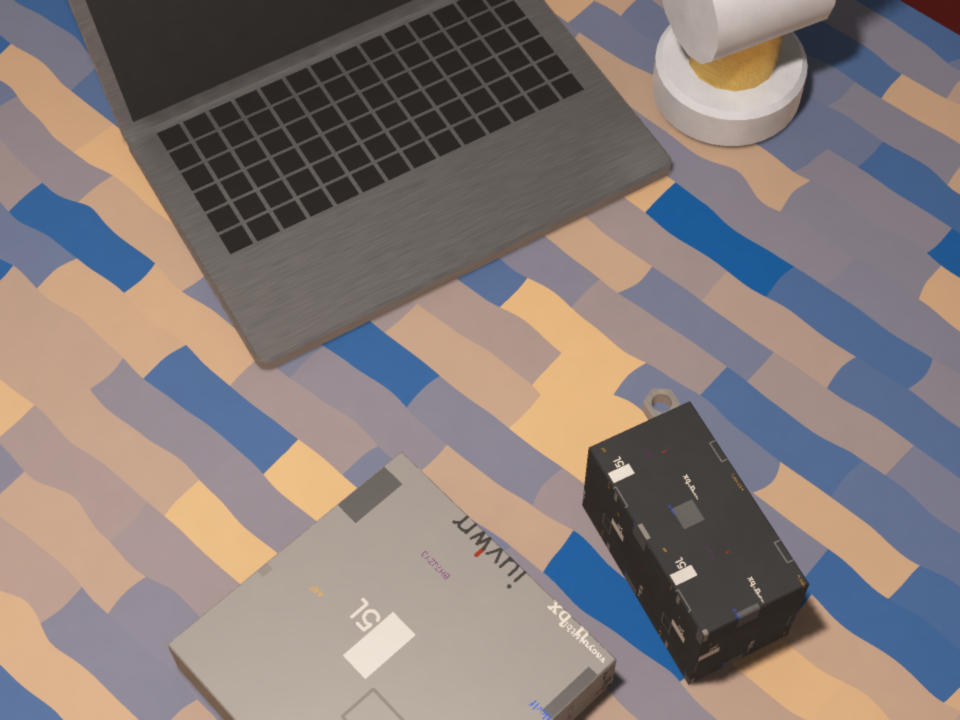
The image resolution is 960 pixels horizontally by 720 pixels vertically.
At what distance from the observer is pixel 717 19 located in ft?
3.22

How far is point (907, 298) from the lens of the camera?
1025mm

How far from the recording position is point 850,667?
2.963 feet

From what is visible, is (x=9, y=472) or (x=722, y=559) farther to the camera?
(x=9, y=472)

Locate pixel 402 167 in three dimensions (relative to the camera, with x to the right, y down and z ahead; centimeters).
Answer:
(-5.0, -12.5, 106.3)

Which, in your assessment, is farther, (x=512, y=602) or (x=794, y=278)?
(x=794, y=278)

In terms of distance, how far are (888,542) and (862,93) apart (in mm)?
333

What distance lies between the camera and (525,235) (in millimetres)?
1038

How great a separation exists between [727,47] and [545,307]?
19.5cm

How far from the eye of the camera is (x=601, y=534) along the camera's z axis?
3.081ft

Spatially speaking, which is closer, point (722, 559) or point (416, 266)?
point (722, 559)

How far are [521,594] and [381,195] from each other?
300mm

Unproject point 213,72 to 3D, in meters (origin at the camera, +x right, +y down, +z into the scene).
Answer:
(-0.177, -0.191, 1.083)

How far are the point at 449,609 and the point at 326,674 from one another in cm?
7.4

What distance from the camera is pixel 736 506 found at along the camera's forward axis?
0.87 meters

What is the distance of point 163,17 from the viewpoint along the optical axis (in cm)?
104.7

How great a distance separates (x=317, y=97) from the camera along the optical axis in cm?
109.3

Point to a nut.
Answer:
(659, 397)
